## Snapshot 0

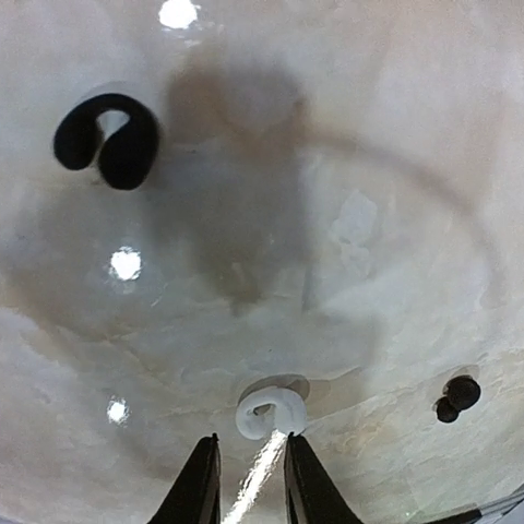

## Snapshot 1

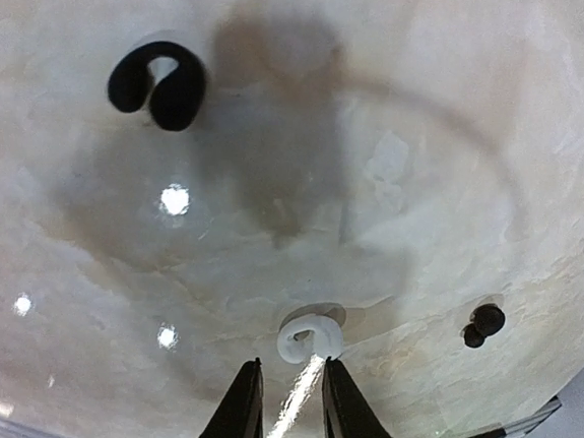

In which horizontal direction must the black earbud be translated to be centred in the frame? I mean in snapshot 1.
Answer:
right
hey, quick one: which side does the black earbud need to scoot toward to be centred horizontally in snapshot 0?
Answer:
right
